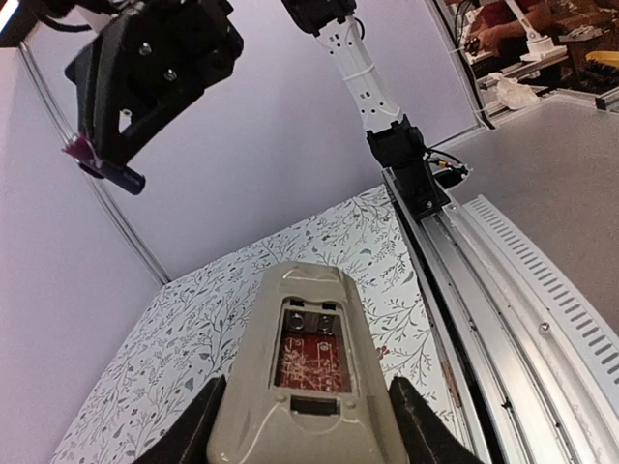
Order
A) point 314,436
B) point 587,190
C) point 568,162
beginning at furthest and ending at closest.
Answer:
point 568,162 > point 587,190 > point 314,436

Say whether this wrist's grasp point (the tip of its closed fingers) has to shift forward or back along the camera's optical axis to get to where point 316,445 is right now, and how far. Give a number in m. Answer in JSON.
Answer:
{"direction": "back", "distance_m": 0.032}

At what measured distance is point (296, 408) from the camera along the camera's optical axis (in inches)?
2.93

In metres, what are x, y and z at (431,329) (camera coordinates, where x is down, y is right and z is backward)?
(0.107, 0.132, -0.321)

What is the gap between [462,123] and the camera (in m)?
0.728

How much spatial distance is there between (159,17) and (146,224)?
879mm

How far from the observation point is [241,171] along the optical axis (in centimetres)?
82.3

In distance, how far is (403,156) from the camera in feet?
1.708

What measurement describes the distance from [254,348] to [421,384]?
0.232 metres

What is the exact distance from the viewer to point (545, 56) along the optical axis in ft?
2.870

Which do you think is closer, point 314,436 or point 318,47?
point 314,436

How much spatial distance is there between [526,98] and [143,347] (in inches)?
43.11

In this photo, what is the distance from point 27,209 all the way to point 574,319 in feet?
3.291

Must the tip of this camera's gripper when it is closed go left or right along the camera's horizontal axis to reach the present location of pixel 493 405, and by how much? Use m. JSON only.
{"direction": "right", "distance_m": 0.149}

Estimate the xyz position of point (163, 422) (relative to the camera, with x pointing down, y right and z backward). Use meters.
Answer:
(0.276, -0.202, -0.381)

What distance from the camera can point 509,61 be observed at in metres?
1.102

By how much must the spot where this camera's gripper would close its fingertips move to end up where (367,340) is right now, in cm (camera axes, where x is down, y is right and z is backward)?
(-1.2, 2.1, -1.8)

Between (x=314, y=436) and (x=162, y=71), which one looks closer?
(x=314, y=436)

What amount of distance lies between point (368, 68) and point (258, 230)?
54.7 centimetres

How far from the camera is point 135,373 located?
543 millimetres

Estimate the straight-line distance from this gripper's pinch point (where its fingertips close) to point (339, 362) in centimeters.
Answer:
1.5

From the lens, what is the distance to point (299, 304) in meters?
0.130

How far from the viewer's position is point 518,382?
0.211 meters

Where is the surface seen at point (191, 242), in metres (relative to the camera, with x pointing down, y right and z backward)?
(0.042, -0.334, -0.923)

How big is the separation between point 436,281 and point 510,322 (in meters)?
0.124

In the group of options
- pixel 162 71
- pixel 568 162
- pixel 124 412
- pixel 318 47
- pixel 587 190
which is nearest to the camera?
pixel 162 71

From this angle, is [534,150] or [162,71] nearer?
[162,71]
